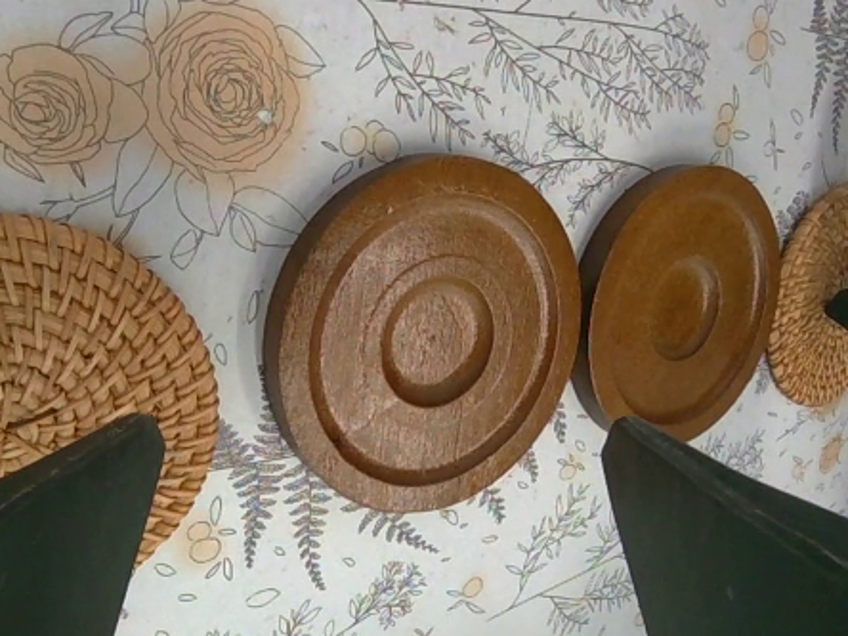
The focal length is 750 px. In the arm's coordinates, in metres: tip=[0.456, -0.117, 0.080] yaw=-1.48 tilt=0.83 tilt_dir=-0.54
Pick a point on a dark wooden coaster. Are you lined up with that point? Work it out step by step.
Dark wooden coaster: at (424, 316)
Spot straight below the gripper: (264, 361)
Error right in the picture ≈ 0.052 m
Error up in the picture ≈ 0.006 m
Picture right, in the arm's axes = (cos(yaw), sin(yaw)) = (cos(-1.48), sin(-1.48)) = (0.091, -0.996)
Picture up, in the arm's axes = (-sin(yaw), cos(yaw)) = (0.996, 0.091)
Move = error right × picture right + error up × picture up = 0.052 × (0.091, -0.996) + 0.006 × (0.996, 0.091) = (0.011, -0.051) m
Target = tip + move = (0.456, -0.117) + (0.011, -0.051) = (0.467, -0.168) m
Length of the move = √(0.011² + (-0.051)²) = 0.052 m
Lined up (within 0.02 m)? 0.052 ≥ 0.02, so no
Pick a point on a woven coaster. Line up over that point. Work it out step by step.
Woven coaster: at (845, 243)
Spot straight below the gripper: (264, 361)
Error right in the picture ≈ 0.281 m
Error up in the picture ≈ 0.016 m
Picture right, in the arm's axes = (cos(yaw), sin(yaw)) = (cos(-1.48), sin(-1.48)) = (0.091, -0.996)
Picture up, in the arm's axes = (-sin(yaw), cos(yaw)) = (0.996, 0.091)
Move = error right × picture right + error up × picture up = 0.281 × (0.091, -0.996) + 0.016 × (0.996, 0.091) = (0.042, -0.278) m
Target = tip + move = (0.456, -0.117) + (0.042, -0.278) = (0.498, -0.395) m
Length of the move = √(0.042² + (-0.278)²) = 0.281 m
Lined up before the move (within 0.02 m)? 0.281 ≥ 0.02, so no
